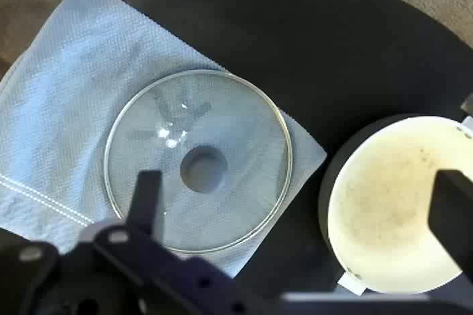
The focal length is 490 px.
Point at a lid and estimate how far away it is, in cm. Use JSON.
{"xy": [199, 130], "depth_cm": 68.7}
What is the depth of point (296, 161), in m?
0.711
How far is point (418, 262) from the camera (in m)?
0.710
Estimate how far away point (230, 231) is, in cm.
71.6
